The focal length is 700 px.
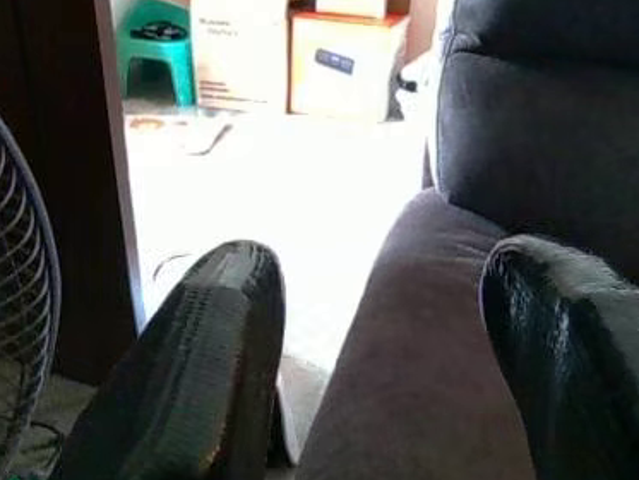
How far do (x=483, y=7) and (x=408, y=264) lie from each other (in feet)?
0.98

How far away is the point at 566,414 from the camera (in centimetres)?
7.4

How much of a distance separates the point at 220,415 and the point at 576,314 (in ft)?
0.12

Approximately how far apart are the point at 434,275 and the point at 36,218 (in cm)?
40.4

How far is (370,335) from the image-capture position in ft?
1.91

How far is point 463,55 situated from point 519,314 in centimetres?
72.8

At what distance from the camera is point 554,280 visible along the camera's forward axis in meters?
0.08

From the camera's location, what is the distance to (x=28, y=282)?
1.143 feet

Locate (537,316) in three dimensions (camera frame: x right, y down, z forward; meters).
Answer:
(0.026, 0.009, 0.083)

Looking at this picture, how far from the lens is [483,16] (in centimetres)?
74.7

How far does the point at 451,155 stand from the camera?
2.556 feet

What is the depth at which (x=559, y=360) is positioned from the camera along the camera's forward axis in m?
0.08

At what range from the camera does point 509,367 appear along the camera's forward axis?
0.10 meters

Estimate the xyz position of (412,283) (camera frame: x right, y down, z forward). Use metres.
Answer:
(0.086, 0.040, 0.647)

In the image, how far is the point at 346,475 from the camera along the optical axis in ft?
1.44

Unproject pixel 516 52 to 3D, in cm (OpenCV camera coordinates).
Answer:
(21.6, -20.6, 74.6)
